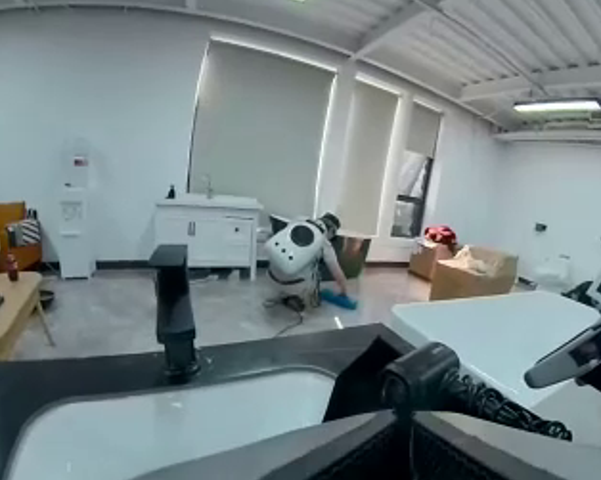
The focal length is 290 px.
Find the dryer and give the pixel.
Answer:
(441, 375)

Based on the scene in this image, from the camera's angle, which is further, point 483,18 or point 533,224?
point 533,224

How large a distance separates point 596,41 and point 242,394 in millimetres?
3620

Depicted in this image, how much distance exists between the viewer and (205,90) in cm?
327.7

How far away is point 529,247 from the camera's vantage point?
389.1 cm

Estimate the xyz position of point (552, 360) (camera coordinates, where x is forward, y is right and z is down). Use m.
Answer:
(0.198, 0.246, 0.122)

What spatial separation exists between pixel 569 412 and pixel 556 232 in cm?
417.7

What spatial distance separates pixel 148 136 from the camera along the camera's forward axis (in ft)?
10.416

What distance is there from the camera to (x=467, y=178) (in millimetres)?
4493

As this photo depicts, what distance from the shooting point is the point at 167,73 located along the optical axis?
307.5cm

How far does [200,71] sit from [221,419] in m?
3.667

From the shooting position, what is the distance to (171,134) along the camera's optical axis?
128.04 inches

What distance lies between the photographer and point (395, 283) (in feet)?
11.604

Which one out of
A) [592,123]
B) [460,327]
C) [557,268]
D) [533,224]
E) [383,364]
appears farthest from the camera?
[533,224]

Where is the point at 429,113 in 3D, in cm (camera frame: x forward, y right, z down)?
(418.5, 194.5, -211.6)

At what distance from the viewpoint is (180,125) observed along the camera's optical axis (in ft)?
10.690

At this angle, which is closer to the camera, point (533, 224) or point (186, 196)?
point (186, 196)

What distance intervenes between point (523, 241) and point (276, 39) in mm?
4895
